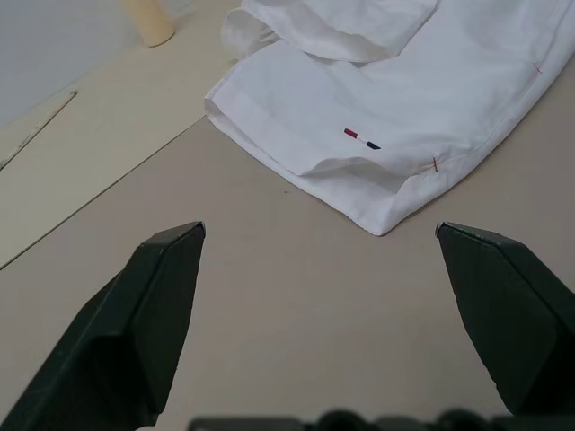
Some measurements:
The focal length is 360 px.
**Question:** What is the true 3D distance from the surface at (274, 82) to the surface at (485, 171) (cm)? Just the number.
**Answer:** 19.3

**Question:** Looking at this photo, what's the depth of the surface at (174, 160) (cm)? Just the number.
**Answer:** 32.9

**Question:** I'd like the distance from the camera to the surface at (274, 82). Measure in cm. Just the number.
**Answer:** 31.5

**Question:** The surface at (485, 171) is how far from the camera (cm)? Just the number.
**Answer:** 20.1

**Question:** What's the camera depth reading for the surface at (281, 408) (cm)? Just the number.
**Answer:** 15.4

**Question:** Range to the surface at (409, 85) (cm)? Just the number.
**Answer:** 26.3

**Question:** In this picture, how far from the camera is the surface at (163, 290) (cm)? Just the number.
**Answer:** 7.0

